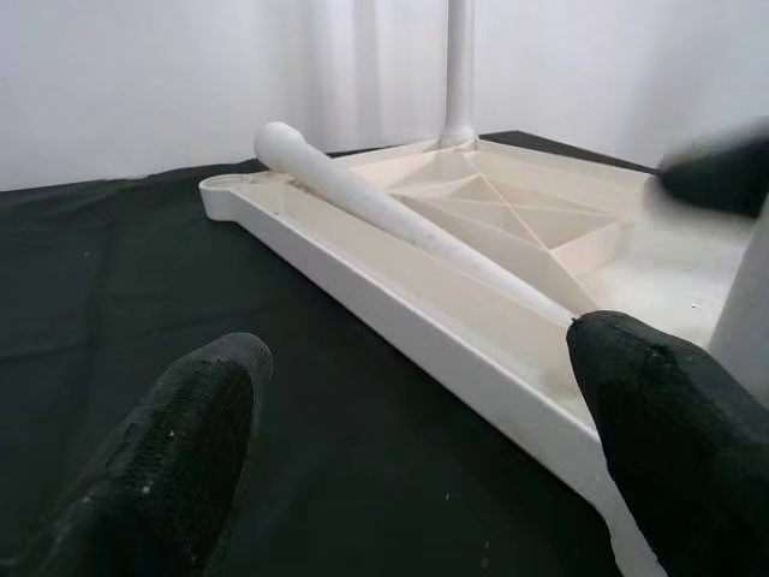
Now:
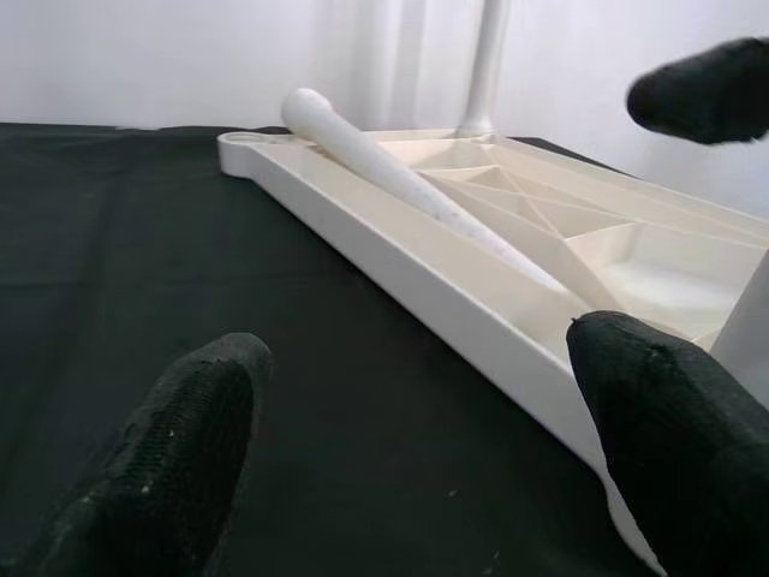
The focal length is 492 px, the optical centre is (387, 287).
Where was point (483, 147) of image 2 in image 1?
[465, 155]
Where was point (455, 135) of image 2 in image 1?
[437, 146]
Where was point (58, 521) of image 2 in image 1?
on the gripper
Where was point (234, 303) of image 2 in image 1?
hidden
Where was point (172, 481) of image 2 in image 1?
on the gripper
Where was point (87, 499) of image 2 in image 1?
on the gripper
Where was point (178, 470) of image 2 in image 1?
on the gripper
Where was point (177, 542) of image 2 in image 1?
on the gripper
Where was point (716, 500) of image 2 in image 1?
on the gripper
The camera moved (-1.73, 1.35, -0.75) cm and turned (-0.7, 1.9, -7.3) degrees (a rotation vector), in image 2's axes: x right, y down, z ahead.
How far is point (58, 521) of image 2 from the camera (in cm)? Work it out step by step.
Same point in image 1: it moves with the camera, so can't triangulate
Depth ≈ 5.3 cm
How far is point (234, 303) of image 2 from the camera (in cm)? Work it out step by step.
Same point in image 1: hidden, so can't triangulate
Depth ≈ 29.5 cm
